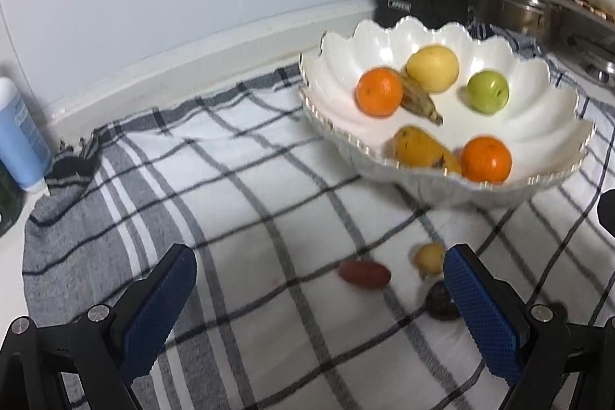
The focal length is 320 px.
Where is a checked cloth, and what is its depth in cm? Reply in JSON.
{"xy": [240, 199], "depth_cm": 25.6}
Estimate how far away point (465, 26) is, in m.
0.485
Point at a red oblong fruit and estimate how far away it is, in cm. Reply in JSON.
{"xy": [364, 274], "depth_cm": 19.1}
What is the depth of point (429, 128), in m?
0.306
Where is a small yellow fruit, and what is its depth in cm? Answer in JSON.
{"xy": [429, 257], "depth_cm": 19.4}
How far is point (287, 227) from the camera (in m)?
0.236
